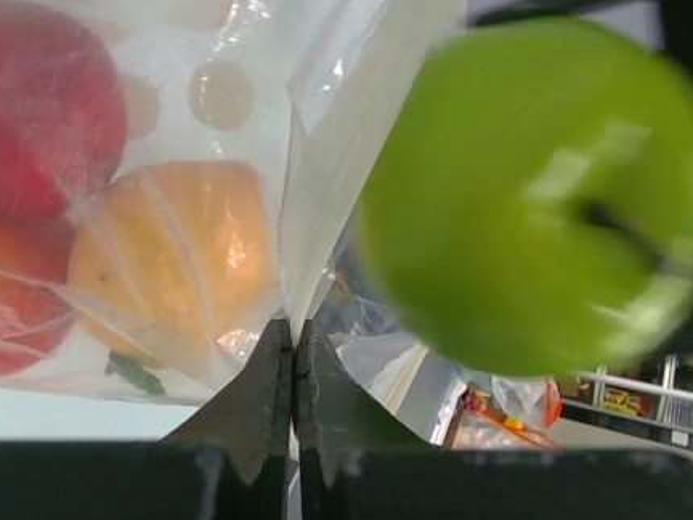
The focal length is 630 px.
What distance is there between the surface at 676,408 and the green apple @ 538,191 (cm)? 472.1 cm
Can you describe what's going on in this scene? A dark gripper is pinching the edge of a clear plastic bag that has red and yellow-orange fruit in it. A shiny green apple is close to the camera on the right, slightly blurred. Shelving and some other plastic-wrapped items can be seen in the background at the lower right.
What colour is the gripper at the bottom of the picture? Black or dark grey
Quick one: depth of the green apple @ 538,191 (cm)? 12.5 cm
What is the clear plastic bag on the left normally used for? Holding or storing food
